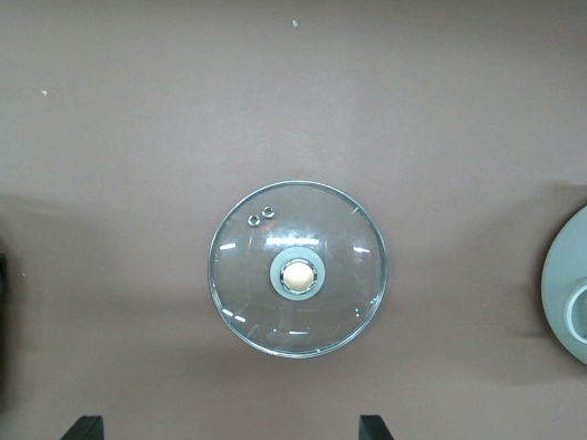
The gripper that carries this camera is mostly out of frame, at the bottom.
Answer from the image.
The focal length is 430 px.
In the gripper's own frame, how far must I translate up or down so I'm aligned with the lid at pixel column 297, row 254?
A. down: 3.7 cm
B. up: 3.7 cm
B
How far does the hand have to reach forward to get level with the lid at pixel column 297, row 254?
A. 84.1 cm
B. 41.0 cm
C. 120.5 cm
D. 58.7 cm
B
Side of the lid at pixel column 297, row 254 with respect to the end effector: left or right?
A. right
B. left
A
